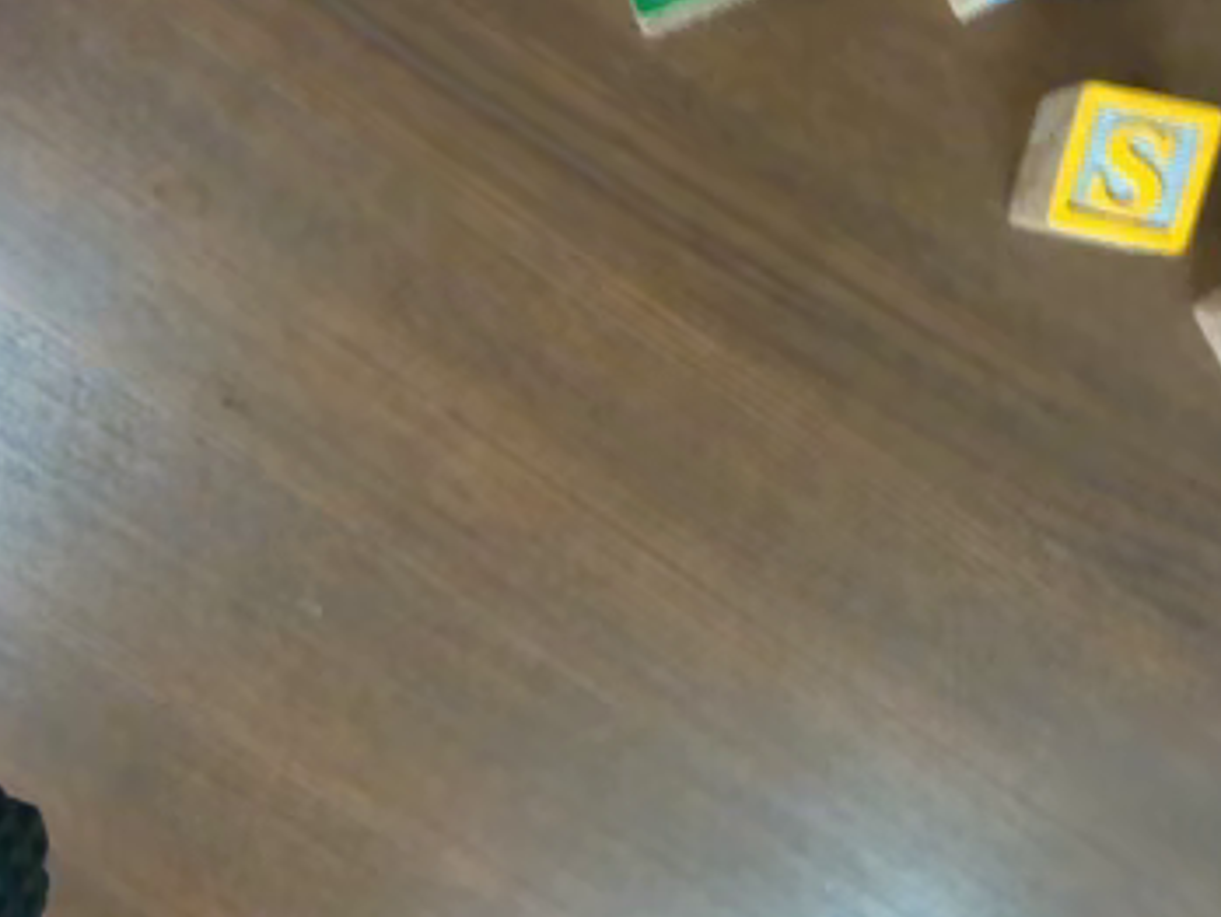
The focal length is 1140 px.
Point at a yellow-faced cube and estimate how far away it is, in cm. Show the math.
Location: (1117, 162)
Edge pixels: (1102, 241), (1134, 91)
Span in the image = √((1134 - 1102)² + (241 - 91)²) = 153 px
Actual span ≈ 3.1 cm
Distance = focal length · actual span / span in the image = 1140 · 3.1 / 153 = 23.1 cm
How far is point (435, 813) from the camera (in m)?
0.32
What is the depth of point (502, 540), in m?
0.30
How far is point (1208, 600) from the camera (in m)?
0.28
